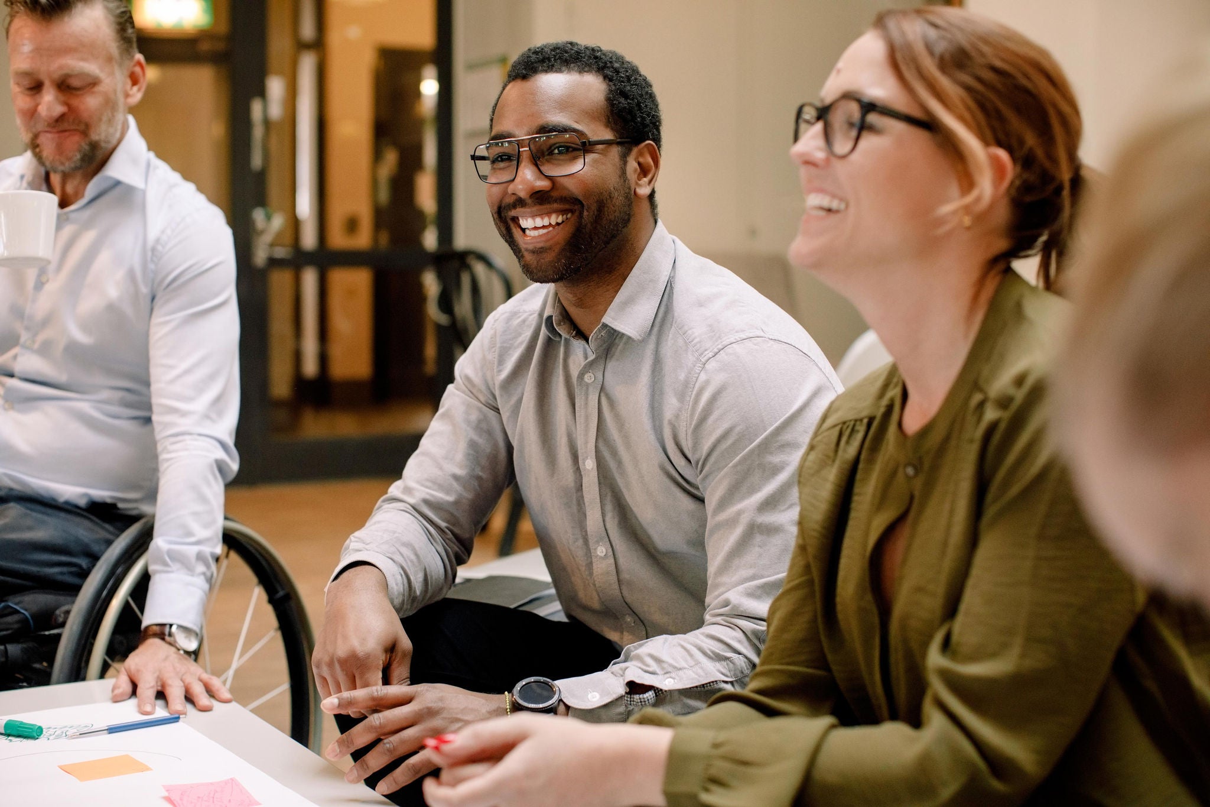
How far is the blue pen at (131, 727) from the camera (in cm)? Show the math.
Opposite edges: (68, 735), (180, 717)
True size across the line of sight ≈ 11.6 cm
Apparent size = √((180 - 68)² + (735 - 717)²) = 113 px
Focal length ≈ 1170 px
Distance = focal length × true size / apparent size = 1170 × 11.6 / 113 = 120.1 cm
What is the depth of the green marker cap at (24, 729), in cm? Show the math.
Opposite edges: (0, 726), (43, 732)
True size across the line of sight ≈ 4.3 cm
Apparent size = √((43 - 0)² + (732 - 726)²) = 43 px
Distance = focal length × true size / apparent size = 1170 × 4.3 / 43 = 117.0 cm
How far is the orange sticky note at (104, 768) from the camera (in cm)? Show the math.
Opposite edges: (59, 766), (150, 768)
True size across the line of sight ≈ 8.4 cm
Apparent size = √((150 - 59)² + (768 - 766)²) = 91 px
Distance = focal length × true size / apparent size = 1170 × 8.4 / 91 = 108.0 cm
